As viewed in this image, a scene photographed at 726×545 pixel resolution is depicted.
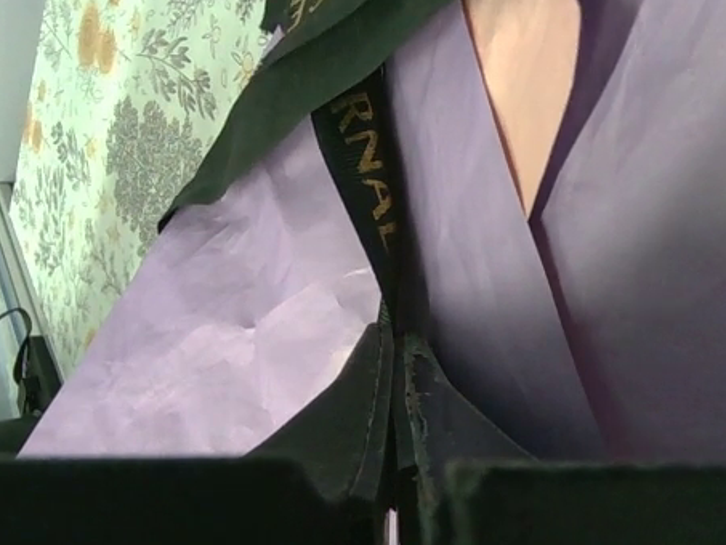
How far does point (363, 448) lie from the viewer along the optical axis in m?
0.08

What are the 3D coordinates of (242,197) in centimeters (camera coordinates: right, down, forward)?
(-3.6, -2.2, 20.8)

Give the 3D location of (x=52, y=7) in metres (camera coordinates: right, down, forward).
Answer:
(-0.244, -0.208, 0.549)

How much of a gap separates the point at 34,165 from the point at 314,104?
0.51 metres

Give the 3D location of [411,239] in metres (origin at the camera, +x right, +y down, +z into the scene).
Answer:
(0.011, -0.007, 0.151)

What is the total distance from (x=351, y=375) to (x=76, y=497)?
0.259 ft

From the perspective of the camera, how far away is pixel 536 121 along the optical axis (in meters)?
0.12

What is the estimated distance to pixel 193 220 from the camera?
0.23 metres

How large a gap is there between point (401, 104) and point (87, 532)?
0.13 metres

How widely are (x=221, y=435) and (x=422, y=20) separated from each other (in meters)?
0.13

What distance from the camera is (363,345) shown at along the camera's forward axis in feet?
0.42

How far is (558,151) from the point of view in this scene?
4.74 inches

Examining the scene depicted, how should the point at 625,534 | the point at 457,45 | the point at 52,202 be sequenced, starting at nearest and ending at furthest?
the point at 625,534 → the point at 457,45 → the point at 52,202

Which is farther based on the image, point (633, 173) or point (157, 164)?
point (157, 164)

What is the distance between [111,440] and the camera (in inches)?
9.59

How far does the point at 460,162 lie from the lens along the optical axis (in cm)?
13.6

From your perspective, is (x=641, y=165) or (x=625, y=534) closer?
(x=625, y=534)

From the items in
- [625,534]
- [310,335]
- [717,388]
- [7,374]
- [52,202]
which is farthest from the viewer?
[7,374]

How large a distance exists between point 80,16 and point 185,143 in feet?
0.67

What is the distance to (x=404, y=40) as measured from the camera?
0.14m

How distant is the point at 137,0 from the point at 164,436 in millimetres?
292

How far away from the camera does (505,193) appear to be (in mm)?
128

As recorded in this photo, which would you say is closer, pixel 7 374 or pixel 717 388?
pixel 717 388
